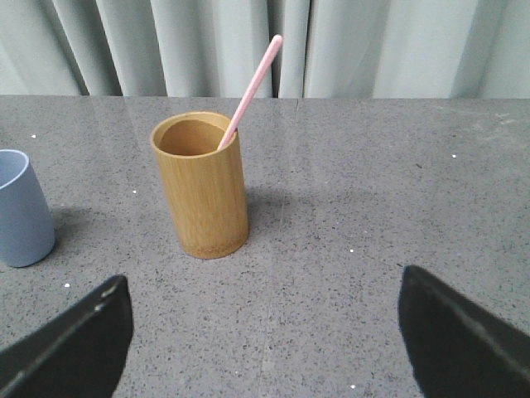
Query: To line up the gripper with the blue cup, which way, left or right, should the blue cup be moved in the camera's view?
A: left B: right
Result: B
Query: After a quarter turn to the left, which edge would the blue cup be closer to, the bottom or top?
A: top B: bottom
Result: B
